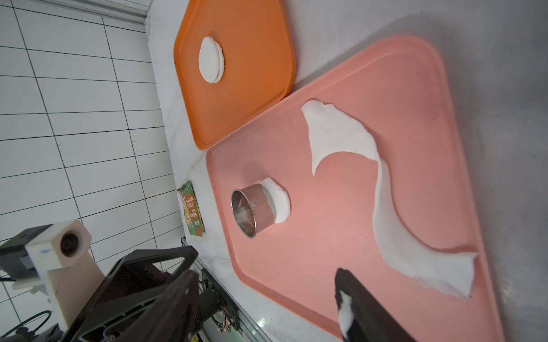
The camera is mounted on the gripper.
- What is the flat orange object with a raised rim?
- It is a tray.
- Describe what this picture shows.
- A robot gripper is over a counter with two trays holding soft white dough-like pieces and a round metal cutter or cup, beside a white tiled wall.
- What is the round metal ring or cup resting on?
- It is resting on the pink tray, next to a small white piece.
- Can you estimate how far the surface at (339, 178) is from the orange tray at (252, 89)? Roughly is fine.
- 17 cm
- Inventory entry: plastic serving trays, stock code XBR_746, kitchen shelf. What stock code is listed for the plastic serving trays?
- The stock code listed is XBR_746.
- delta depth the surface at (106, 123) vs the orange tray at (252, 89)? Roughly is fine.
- 31 cm
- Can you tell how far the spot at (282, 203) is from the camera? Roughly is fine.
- 27 cm
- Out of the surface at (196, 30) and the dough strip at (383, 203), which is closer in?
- the dough strip at (383, 203)
